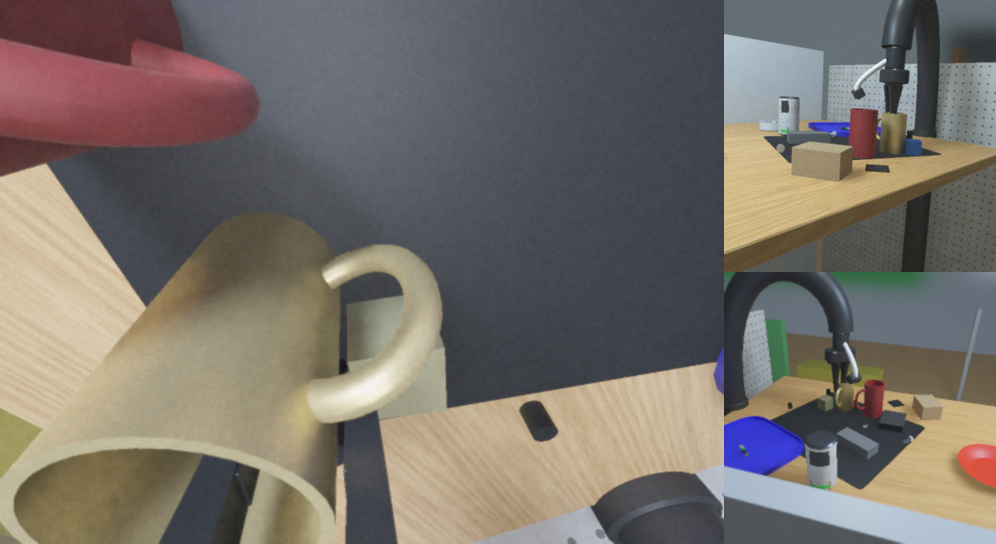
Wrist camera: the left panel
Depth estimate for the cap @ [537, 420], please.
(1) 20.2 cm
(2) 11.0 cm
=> 1
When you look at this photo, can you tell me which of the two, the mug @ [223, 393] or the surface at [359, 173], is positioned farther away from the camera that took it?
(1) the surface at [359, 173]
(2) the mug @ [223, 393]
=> 1
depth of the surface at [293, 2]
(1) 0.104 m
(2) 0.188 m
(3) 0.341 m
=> 1
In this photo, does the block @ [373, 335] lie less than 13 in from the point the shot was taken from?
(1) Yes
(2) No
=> 1
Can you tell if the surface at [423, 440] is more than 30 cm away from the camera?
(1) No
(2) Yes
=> 1
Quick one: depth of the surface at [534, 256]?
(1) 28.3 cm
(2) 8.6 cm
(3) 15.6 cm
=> 3
